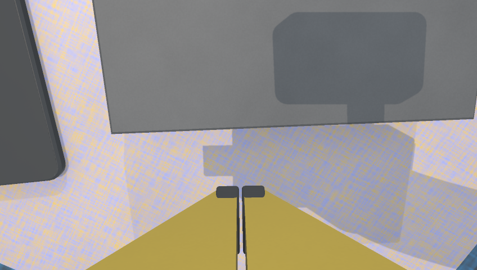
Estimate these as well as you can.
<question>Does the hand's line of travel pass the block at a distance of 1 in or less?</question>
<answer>no</answer>
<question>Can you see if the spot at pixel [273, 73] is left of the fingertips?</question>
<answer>no</answer>
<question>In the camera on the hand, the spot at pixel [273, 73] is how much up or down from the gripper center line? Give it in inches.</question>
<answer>up 1.3 in</answer>
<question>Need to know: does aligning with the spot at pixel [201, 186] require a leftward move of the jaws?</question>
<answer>yes</answer>
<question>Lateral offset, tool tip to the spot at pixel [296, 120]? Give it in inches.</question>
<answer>right 1.0 in</answer>
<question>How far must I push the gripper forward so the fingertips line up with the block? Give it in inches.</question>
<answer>2.1 in</answer>
